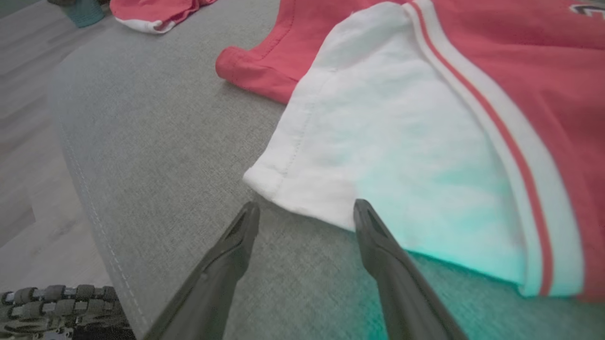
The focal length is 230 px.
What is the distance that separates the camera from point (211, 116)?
6.90 inches

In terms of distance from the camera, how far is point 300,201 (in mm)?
113

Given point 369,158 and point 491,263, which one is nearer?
point 491,263

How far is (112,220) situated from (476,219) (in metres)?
0.215

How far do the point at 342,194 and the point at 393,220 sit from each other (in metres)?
0.025

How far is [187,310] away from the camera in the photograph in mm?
62

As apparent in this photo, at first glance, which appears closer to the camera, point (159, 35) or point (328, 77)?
point (328, 77)

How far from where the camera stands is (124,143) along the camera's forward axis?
19.0cm

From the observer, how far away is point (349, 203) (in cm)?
11.0

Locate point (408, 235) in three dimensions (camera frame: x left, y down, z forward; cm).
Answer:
(-4.5, 2.0, 9.9)

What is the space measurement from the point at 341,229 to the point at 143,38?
0.337 meters

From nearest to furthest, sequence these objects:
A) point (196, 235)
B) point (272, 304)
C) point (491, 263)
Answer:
point (491, 263) < point (272, 304) < point (196, 235)

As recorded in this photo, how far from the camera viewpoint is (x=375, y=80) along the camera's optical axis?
125 mm

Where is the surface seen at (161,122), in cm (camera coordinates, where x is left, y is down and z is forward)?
(11.5, -5.4, 18.7)

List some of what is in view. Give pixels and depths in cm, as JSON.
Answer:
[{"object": "white sleeve", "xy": [378, 141], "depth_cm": 11.7}]

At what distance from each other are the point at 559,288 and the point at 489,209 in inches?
1.36

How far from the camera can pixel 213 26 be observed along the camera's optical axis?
24.9 cm

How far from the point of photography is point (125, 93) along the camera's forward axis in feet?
0.738
